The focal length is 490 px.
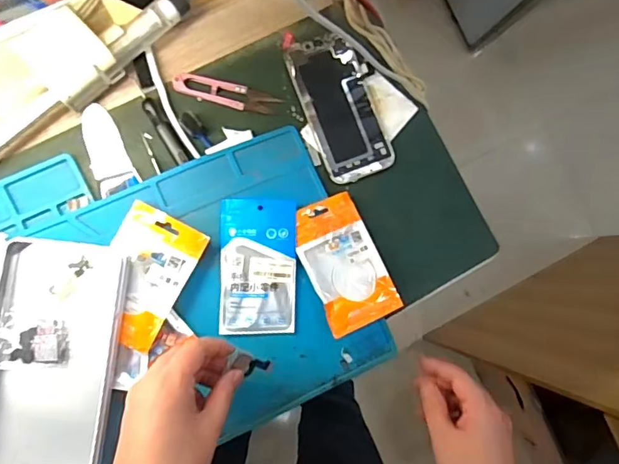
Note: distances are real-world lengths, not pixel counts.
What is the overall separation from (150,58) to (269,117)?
0.405 feet

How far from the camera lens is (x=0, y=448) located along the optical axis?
419mm

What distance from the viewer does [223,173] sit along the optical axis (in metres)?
0.458

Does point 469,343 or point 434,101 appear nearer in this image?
point 469,343

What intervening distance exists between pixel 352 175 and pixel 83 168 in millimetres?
253

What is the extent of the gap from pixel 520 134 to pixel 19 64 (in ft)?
4.428

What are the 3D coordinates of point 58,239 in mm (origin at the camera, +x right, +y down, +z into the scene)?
(-225, 7, 440)

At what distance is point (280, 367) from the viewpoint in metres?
0.464

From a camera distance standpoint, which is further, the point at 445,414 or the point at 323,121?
the point at 323,121

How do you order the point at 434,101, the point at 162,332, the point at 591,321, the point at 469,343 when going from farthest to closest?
the point at 434,101 > the point at 469,343 > the point at 591,321 > the point at 162,332

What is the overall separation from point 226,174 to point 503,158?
48.88 inches

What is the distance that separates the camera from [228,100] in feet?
1.555

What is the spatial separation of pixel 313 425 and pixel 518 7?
3.236 feet

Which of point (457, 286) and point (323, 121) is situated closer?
point (323, 121)

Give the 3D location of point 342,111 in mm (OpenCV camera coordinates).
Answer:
(33, -120, 494)

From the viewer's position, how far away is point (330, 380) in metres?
0.471

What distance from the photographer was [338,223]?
473 millimetres

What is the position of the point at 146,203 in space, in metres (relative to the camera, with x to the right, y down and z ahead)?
(-0.146, -0.026, 0.441)

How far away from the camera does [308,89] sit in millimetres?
490

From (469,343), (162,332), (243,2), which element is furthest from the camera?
(469,343)

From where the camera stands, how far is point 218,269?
44.8 cm

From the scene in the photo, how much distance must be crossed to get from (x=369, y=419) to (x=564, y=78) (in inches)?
41.81

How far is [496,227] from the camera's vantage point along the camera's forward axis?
1.585 m
